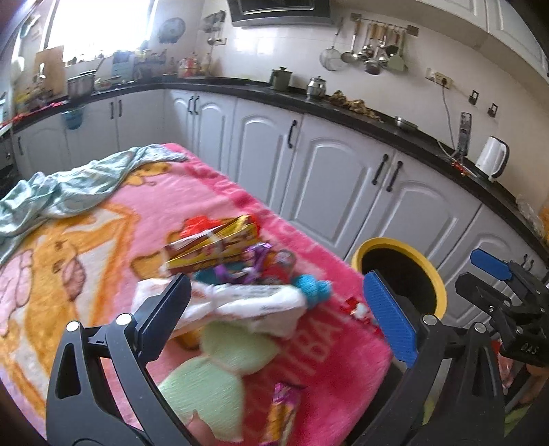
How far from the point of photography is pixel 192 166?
48.9 centimetres

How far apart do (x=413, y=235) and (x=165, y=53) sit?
94.67 inches

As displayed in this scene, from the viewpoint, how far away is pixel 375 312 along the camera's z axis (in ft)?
0.298

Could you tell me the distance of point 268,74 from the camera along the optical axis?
1342mm

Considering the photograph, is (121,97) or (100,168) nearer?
(100,168)

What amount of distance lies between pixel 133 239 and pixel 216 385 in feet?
0.849

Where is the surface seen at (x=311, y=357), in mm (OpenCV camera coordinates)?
(43, 162, 205)

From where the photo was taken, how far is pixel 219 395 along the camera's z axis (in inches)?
5.06

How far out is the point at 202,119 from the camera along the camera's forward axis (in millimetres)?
1165

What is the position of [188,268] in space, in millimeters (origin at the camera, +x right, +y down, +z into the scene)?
(-93, 54, 210)

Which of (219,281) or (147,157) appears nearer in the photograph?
(219,281)

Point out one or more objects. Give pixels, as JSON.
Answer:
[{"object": "white kettle", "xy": [492, 162]}]

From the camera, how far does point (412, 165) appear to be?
61.0cm

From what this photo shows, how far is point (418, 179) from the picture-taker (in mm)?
615

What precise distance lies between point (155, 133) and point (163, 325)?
70.16 inches

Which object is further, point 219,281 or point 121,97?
point 121,97

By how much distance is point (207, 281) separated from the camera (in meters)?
0.209

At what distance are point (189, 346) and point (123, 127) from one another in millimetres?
1612
